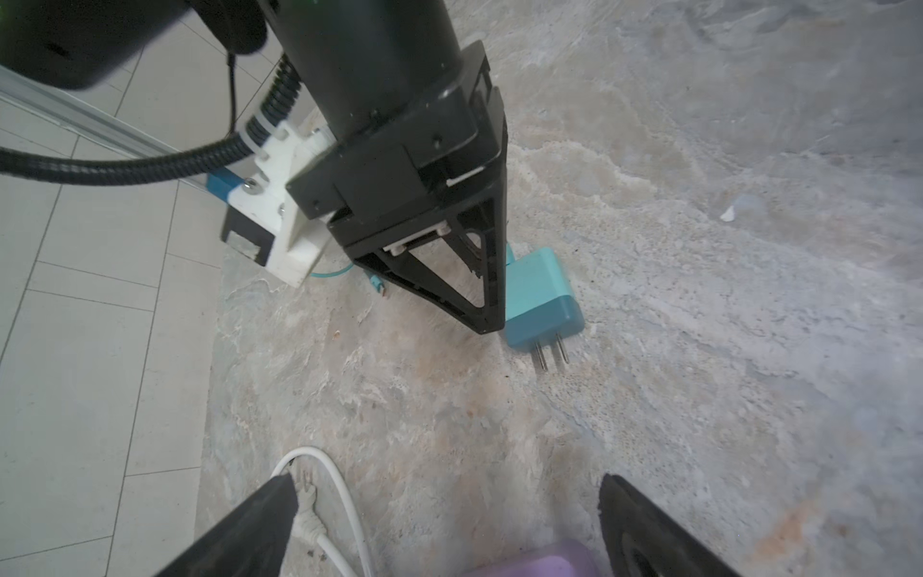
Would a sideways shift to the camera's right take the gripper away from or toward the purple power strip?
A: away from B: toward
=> B: toward
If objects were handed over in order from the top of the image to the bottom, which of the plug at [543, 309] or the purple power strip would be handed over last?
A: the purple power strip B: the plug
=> A: the purple power strip
